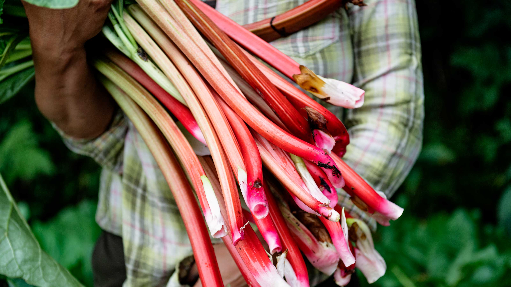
**What's the camera's distance to the red rhubarb stem at x=250, y=162?
[A] 0.439 meters
[B] 1.505 meters
[C] 0.662 meters
[D] 0.998 meters**
C

**Which is further off, the red and white stalk at x=203, y=118 or the shirt pocket?
[A] the red and white stalk
[B] the shirt pocket**
B

**What's the length of the vector from the shirt pocket at x=310, y=38 to the red and white stalk at x=203, y=118?
[A] 0.158 meters
[B] 0.294 meters**
B

